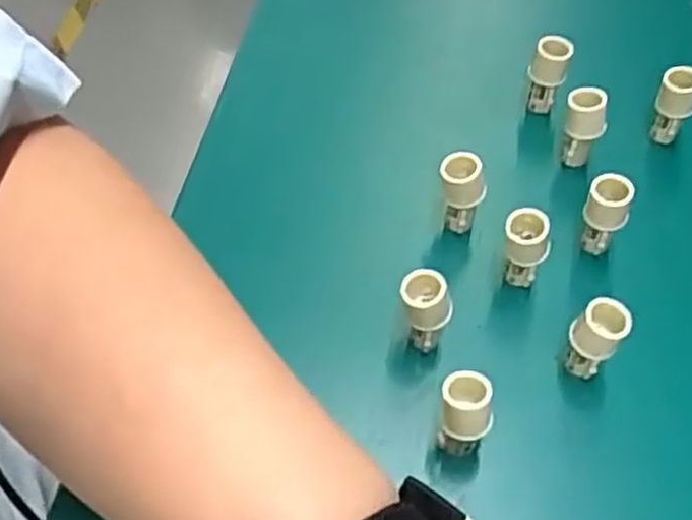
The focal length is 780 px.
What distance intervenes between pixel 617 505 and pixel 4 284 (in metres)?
0.248

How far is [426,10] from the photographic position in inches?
45.68

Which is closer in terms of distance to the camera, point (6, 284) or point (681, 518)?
point (6, 284)

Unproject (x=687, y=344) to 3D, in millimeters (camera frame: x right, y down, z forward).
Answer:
(153, 38, 346)

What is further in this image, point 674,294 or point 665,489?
point 674,294

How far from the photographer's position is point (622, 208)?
1.156 feet

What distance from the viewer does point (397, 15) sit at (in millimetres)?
1247

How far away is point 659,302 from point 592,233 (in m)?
0.044

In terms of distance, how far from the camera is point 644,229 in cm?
40.1

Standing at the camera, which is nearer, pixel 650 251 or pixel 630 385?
pixel 630 385

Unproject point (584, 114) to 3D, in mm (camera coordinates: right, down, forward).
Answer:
(118, -72, 384)

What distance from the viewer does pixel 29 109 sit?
0.827 feet

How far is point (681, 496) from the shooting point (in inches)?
12.42

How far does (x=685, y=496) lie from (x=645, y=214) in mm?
154

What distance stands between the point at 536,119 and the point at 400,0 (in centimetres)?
86.3

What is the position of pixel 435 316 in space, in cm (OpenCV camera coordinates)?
(3.8, 2.4, 32.6)

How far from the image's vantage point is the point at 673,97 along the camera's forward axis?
15.59 inches

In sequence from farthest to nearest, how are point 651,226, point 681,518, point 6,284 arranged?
point 651,226 → point 681,518 → point 6,284

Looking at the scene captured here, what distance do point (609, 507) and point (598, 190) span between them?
0.448 feet

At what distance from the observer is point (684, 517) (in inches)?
12.27

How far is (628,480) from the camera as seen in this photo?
12.68 inches

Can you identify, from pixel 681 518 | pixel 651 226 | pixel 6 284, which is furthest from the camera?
pixel 651 226

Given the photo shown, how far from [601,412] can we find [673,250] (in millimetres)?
98
